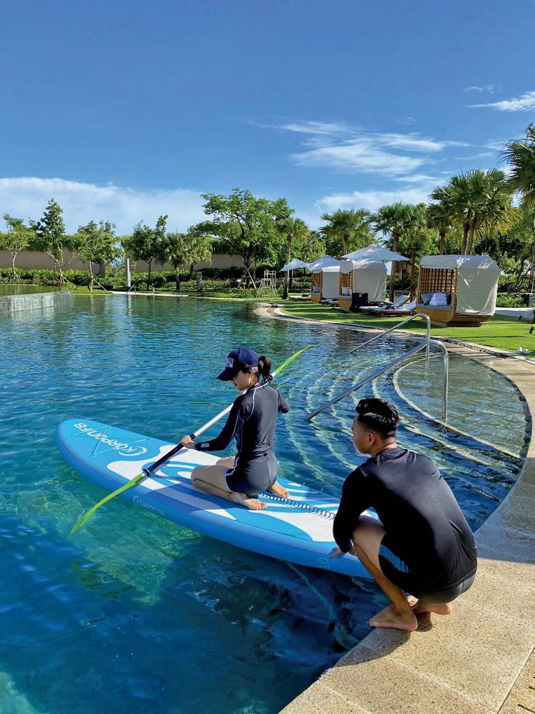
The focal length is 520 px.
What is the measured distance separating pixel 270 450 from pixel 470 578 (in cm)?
225

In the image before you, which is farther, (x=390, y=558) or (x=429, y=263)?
(x=429, y=263)

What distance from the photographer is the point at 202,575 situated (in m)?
4.58

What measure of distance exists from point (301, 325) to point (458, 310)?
6844mm

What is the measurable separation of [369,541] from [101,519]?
3439mm

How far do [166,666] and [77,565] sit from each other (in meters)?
1.64

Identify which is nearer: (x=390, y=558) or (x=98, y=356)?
(x=390, y=558)

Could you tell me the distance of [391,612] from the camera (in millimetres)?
3438

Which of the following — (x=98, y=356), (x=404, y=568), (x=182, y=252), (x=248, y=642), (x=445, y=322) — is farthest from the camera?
(x=182, y=252)

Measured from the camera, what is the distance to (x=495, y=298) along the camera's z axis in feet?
71.1

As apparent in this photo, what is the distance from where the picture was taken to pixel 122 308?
32.8 m

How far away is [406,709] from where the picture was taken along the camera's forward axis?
2641 mm

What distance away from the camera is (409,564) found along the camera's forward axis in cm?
304

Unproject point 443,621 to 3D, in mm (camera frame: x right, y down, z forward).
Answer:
(1154, 1732, 3387)

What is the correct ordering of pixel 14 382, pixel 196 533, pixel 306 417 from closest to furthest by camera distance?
pixel 196 533
pixel 306 417
pixel 14 382

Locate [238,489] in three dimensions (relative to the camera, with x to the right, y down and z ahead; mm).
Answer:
(-279, 1261, 4914)

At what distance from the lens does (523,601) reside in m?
3.64

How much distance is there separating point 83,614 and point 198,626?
0.97 m

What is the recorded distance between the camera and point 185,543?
16.7 feet

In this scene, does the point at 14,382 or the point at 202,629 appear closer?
the point at 202,629

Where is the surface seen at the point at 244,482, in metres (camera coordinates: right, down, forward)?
(-0.21, 1.18, 4.86)

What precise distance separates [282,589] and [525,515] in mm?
2525

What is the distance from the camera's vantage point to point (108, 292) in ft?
167
